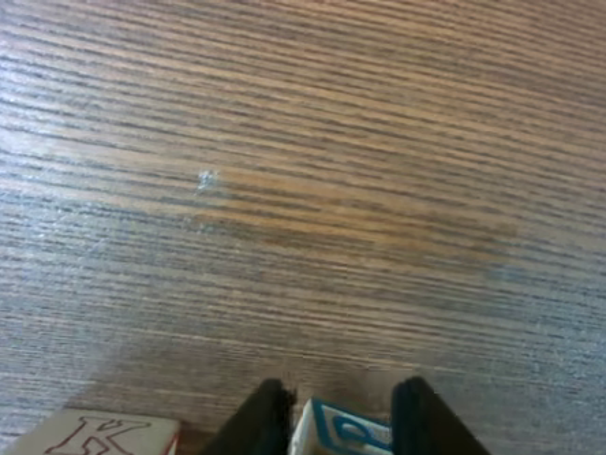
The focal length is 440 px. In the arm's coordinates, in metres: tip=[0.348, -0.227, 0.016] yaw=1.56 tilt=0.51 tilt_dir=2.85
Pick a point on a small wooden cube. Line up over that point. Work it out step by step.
Small wooden cube: at (350, 440)
Going straight down, the gripper lands at: (328, 372)
Error right in the picture ≈ 0.002 m
Error up in the picture ≈ -0.010 m
Picture right, in the arm's axes = (cos(yaw), sin(yaw)) = (cos(1.56), sin(1.56)) = (0.011, 1.000)
Picture up, in the arm's axes = (-sin(yaw), cos(yaw)) = (-1.000, 0.011)
Move = error right · picture right + error up · picture up = 0.002 · (0.011, 1.000) + (-0.010) · (-1.000, 0.011) = (0.010, 0.002) m
Goal = tip + move = (0.348, -0.227) + (0.010, 0.002) = (0.358, -0.225) m
Distance to move = √(0.010² + 0.002²) = 0.010 m
Lined up to begin with (within 0.02 m)? 0.010 < 0.02, so yes
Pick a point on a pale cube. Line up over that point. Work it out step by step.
Pale cube: at (89, 444)
Going straight down, the gripper lands at: (328, 372)
Error right in the picture ≈ -0.054 m
Error up in the picture ≈ -0.009 m
Picture right, in the arm's axes = (cos(yaw), sin(yaw)) = (cos(1.56), sin(1.56)) = (0.011, 1.000)
Picture up, in the arm's axes = (-sin(yaw), cos(yaw)) = (-1.000, 0.011)
Move = error right · picture right + error up · picture up = -0.054 · (0.011, 1.000) + (-0.009) · (-1.000, 0.011) = (0.008, -0.054) m
Goal = tip + move = (0.348, -0.227) + (0.008, -0.054) = (0.356, -0.281) m
Distance to move = √(0.008² + (-0.054)²) = 0.055 m
Lined up to begin with (within 0.02 m)? 0.055 ≥ 0.02, so no
